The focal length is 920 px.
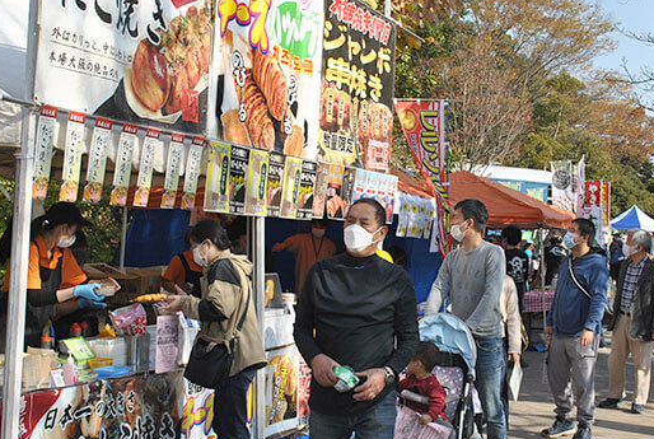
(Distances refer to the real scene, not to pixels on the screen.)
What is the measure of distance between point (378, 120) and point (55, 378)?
4.97 m

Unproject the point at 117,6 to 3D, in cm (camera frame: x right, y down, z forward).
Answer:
(-129, -132, 582)

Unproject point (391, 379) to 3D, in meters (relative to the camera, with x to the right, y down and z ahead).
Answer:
(0.33, 0.83, 4.72)

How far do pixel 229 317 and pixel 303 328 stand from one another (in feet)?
3.84

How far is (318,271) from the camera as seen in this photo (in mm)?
4827

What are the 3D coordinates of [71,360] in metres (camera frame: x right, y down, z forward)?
(-1.59, 0.88, 5.87)

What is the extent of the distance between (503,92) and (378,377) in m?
25.8

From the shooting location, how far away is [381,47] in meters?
9.61

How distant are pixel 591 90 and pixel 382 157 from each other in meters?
37.2

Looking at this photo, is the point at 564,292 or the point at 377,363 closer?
the point at 377,363

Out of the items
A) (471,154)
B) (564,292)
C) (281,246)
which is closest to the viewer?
(564,292)

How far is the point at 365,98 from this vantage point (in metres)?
9.32

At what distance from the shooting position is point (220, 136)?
692 cm

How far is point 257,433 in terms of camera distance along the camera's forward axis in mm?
7385

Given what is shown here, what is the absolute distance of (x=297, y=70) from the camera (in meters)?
8.01

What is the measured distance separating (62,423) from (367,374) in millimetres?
2043

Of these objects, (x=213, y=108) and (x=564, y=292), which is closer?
(x=213, y=108)

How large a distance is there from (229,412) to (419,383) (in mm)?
1245

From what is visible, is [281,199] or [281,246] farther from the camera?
[281,246]

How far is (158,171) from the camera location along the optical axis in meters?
6.36

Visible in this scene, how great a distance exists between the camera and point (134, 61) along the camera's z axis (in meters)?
5.99

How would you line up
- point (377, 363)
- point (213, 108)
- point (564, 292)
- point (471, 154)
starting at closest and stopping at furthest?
point (377, 363) < point (213, 108) < point (564, 292) < point (471, 154)

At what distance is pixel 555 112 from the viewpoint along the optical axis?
43.0 meters
